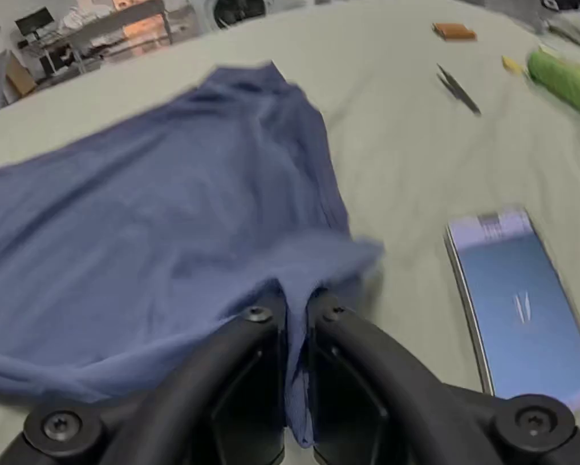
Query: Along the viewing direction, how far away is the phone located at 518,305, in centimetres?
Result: ~17.8cm
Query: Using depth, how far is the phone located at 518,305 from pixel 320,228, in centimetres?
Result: ~15.8cm
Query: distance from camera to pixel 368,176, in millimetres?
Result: ~301mm
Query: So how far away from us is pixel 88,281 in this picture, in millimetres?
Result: ~285mm
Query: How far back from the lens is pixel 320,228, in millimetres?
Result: ~258mm
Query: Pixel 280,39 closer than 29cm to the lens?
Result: No
